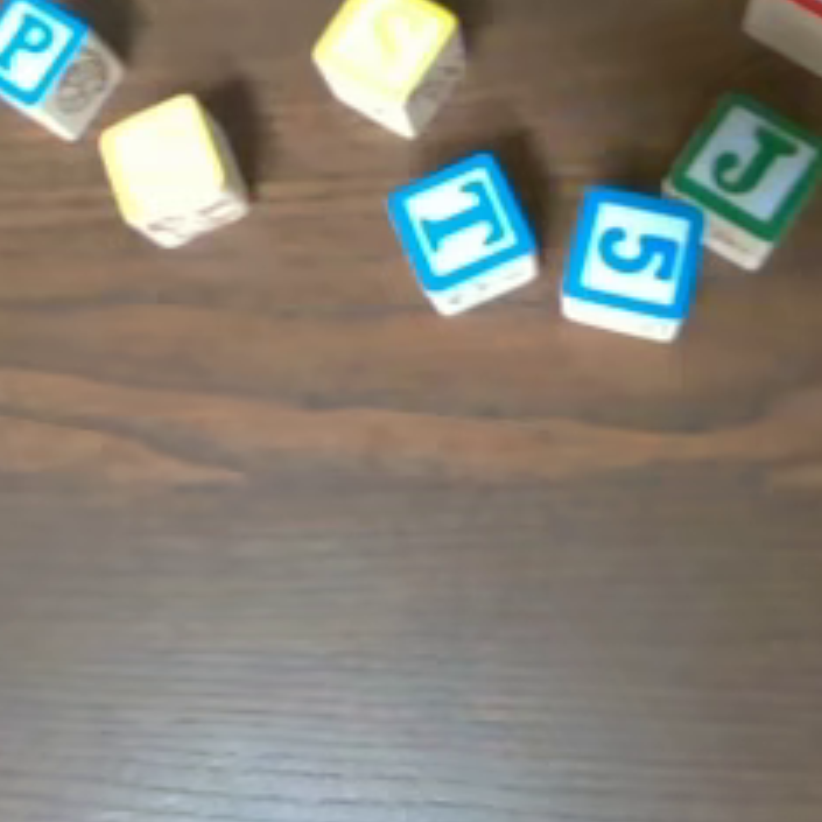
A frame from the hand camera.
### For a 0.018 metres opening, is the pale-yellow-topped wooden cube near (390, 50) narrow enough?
nope

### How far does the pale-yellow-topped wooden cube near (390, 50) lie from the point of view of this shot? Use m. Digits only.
0.310

